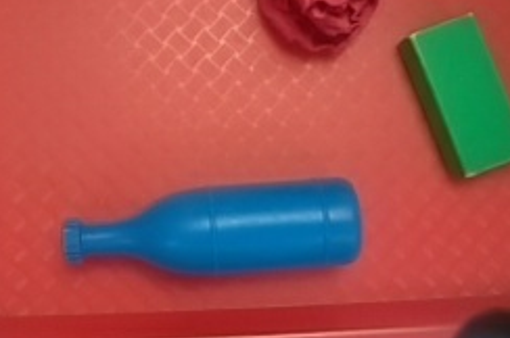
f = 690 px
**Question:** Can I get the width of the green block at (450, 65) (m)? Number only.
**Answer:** 0.033

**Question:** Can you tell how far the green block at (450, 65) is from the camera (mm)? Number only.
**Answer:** 274

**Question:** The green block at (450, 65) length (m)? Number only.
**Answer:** 0.061

